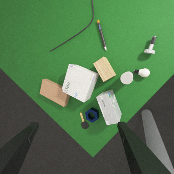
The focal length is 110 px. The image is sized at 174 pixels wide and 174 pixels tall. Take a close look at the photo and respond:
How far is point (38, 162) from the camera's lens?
1885 millimetres

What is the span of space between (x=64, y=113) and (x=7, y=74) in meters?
0.330

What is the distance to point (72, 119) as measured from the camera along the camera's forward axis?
39.9cm

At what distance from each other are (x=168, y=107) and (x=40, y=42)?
46.04 inches

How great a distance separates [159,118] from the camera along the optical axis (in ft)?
3.506

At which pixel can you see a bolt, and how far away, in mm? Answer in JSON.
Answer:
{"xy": [151, 46], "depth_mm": 259}

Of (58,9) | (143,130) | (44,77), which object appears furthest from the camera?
(143,130)

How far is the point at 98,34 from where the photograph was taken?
31.8 cm

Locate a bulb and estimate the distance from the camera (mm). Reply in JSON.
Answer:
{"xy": [142, 72], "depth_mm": 271}

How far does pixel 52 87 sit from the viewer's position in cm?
38.4

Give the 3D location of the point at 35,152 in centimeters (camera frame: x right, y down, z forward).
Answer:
(-86.0, 109.5, 186.2)

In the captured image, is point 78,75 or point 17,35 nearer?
point 78,75

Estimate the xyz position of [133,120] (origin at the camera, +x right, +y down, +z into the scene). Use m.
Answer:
(0.486, 0.349, 1.166)

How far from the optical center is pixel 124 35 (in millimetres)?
292

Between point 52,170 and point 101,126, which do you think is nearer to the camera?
point 101,126

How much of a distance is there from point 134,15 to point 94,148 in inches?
16.28

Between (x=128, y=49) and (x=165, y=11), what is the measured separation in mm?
108

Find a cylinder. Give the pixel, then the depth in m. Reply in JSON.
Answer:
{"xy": [126, 77], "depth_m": 0.235}

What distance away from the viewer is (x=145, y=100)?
29.7 centimetres

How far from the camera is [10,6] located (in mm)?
429

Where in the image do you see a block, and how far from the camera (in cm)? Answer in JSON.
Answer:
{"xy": [104, 69], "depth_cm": 29.2}

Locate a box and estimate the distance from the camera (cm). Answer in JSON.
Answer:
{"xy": [79, 82], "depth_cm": 30.9}

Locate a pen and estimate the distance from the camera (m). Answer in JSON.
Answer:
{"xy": [101, 34], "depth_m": 0.307}
